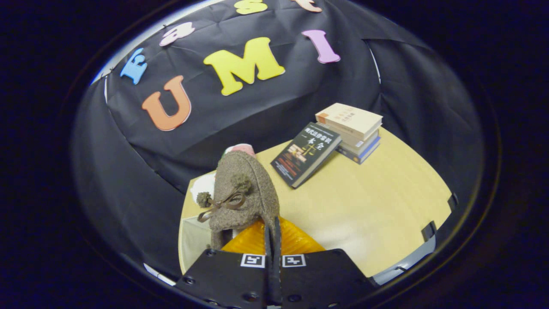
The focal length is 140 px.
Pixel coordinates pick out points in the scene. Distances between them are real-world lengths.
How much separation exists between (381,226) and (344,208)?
5.72 inches

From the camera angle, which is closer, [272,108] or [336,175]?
[336,175]

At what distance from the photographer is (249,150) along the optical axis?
614mm

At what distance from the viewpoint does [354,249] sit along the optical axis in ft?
0.786

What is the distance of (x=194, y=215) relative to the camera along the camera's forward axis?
1.691 feet

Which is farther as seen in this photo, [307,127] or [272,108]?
[272,108]

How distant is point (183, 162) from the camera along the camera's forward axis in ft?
2.453

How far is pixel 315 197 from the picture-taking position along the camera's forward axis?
431 millimetres

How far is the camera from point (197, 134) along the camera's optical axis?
2.214 ft

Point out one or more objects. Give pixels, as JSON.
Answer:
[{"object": "brown felt shoe", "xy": [242, 193]}]

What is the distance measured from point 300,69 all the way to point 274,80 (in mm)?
164

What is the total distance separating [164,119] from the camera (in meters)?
0.565

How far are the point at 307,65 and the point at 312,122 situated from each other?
1.318 feet

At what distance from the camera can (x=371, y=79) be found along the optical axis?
671 millimetres

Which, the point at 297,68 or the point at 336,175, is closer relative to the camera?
the point at 336,175

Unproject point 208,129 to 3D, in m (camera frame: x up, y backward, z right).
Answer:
(0.172, -0.674, -0.384)

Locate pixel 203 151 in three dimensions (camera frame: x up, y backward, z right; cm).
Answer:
(3.8, -73.8, -44.7)

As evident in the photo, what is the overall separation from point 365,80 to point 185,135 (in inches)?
48.97
